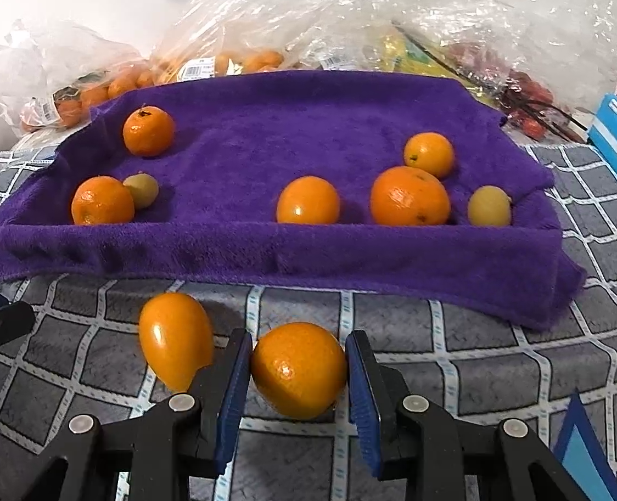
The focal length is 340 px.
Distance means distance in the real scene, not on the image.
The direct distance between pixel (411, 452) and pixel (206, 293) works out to 12 centimeters.
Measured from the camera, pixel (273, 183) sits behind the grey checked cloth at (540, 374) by 11 centimeters.
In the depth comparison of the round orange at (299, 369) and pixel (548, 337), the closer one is the round orange at (299, 369).
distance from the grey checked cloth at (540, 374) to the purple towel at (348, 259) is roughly 10 centimeters
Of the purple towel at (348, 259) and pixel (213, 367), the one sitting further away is the purple towel at (348, 259).
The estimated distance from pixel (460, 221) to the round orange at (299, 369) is 13 centimeters.
